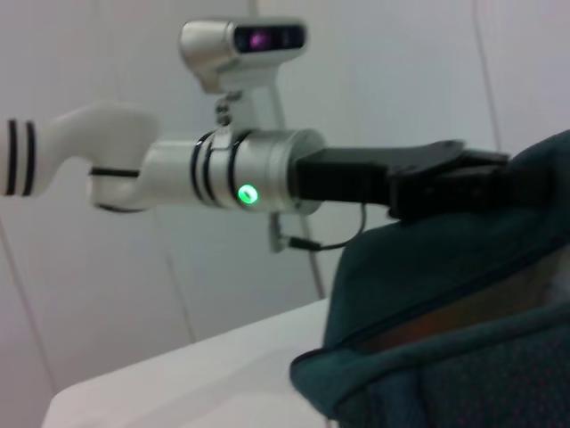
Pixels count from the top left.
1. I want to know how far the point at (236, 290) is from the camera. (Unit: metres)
around 1.420 metres
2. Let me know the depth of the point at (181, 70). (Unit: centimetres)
around 130.3 centimetres
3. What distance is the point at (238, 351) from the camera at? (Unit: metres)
around 0.650 metres
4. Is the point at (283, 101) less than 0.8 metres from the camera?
no
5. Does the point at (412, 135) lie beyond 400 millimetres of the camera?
yes
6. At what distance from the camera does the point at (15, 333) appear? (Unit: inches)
around 52.0 inches
